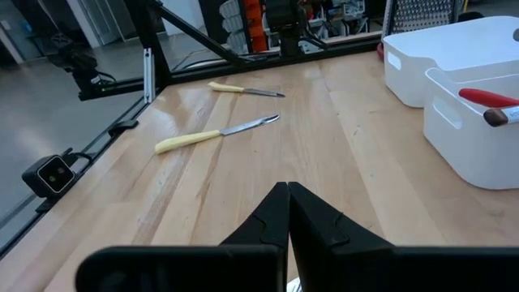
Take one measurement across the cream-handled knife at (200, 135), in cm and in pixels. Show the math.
True span ≈ 21.8 cm
Opposite edges: (155, 148), (278, 115)
Span in pixels = √((278 − 155)² + (148 − 115)²) = 127 px
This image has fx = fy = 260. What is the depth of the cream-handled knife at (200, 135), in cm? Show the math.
Distance from the camera = focal length × true span / span in pixels = 260 × 21.8 / 127 = 44.6 cm
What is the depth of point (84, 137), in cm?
246.6
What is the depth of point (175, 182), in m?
0.360
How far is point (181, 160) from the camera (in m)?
0.407
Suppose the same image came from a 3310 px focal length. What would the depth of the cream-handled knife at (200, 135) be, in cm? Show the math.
Distance from the camera = focal length × true span / span in pixels = 3310 × 21.8 / 127 = 568.2 cm
